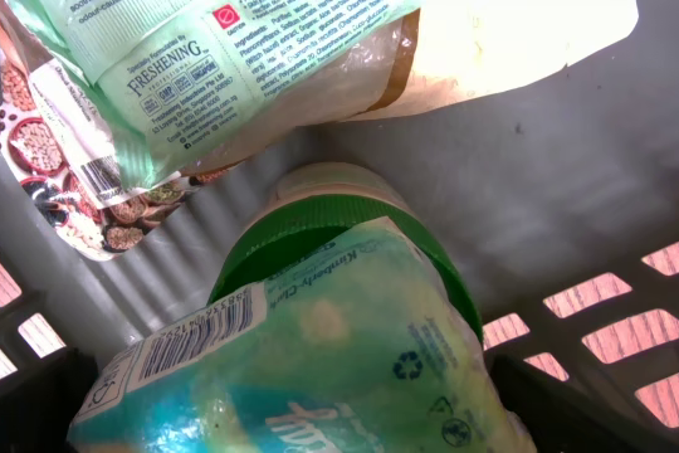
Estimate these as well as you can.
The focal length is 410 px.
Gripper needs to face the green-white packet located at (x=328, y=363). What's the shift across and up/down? 0.8 centimeters right; 2.4 centimeters up
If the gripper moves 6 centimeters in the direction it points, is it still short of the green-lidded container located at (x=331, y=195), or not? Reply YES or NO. NO
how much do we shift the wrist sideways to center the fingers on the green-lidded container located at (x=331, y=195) 1.3 centimeters right
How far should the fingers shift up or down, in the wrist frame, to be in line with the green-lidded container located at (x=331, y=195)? 3.2 centimeters up
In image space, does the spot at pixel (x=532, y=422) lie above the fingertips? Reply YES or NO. NO
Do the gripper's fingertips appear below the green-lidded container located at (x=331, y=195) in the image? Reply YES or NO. YES
